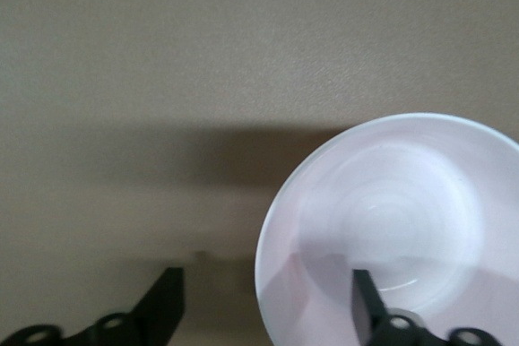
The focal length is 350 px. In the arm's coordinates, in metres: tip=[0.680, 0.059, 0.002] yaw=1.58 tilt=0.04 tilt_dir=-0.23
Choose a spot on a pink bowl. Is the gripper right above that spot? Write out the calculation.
Pink bowl: at (421, 218)
Spot straight below the gripper: (267, 281)
Gap right in the image ≈ 0.077 m
Gap up in the image ≈ 0.026 m
Image right, in the arm's axes = (cos(yaw), sin(yaw)) = (cos(1.58), sin(1.58)) = (-0.009, 1.000)
Image up, in the arm's axes = (-sin(yaw), cos(yaw)) = (-1.000, -0.009)
Move = gap right × image right + gap up × image up = 0.077 × (-0.009, 1.000) + 0.026 × (-1.000, -0.009) = (-0.027, 0.077) m
New position = tip + move = (0.680, 0.059) + (-0.027, 0.077) = (0.653, 0.136) m
Length of the move = √((-0.027)² + 0.077²) = 0.082 m
Lined up (within 0.02 m)? 0.082 ≥ 0.02, so no
